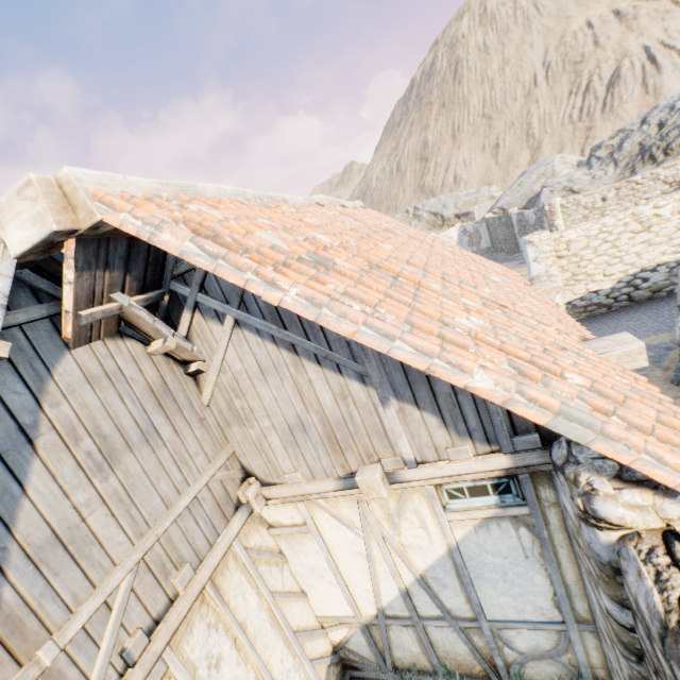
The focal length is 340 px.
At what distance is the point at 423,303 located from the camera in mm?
2566

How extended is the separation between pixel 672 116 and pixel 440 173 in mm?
44701

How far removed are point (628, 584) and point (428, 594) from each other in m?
2.26

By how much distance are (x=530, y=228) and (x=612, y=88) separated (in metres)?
39.0

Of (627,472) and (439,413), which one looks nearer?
(627,472)

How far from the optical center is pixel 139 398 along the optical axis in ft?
9.20

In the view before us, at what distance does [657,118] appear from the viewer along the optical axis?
2247cm

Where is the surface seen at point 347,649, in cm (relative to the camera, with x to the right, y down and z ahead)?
(10, 394, 433)

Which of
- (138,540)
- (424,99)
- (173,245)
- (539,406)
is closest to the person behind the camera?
(539,406)

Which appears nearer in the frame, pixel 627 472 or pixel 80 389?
pixel 627 472

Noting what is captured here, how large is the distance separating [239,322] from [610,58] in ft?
228

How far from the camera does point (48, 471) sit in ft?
7.00

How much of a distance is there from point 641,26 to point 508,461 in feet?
240

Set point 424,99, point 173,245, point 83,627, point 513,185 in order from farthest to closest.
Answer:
point 424,99, point 513,185, point 83,627, point 173,245

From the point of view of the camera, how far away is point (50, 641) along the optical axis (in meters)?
1.90

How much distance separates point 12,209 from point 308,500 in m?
3.37

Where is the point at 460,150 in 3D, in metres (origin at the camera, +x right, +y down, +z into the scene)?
(21.99, -34.58, 62.00)

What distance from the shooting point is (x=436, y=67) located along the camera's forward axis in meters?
78.2

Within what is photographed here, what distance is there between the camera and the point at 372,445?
303 cm

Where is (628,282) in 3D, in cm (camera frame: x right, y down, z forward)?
(920, -185, 1084)

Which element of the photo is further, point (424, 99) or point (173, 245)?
point (424, 99)

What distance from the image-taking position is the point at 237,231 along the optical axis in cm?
243

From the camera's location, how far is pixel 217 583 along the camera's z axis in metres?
3.17
